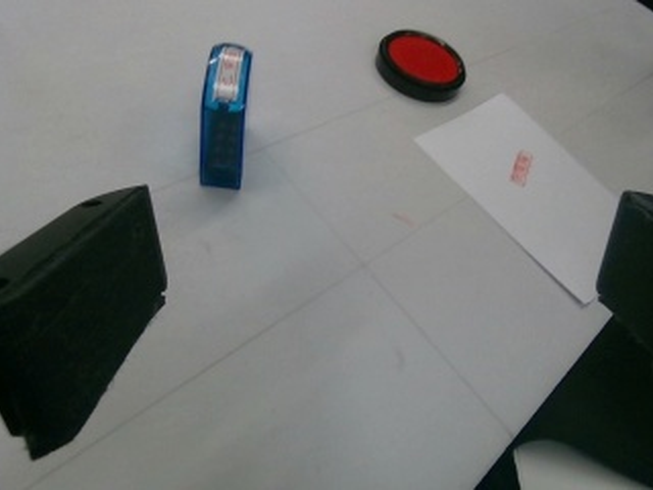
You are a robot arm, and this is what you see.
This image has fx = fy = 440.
How far is the surface at (374, 82) from me, looking through this camera?
=> 31.6 cm
How far is the surface at (531, 215) from me, looking through this camera?
=> 27.7 cm
How far is the surface at (125, 137) from me, looking through this camera?
=> 24.2 cm
How far is the surface at (307, 109) from me, looking through this camera?
=> 28.5 cm
How far is the surface at (437, 131) from me, looking through this camera?
=> 30.1 cm
How far is the surface at (98, 82) from me, looking through this camera?
=> 25.9 cm
Guess how far the surface at (409, 415) is from the lens.
=> 19.2 cm
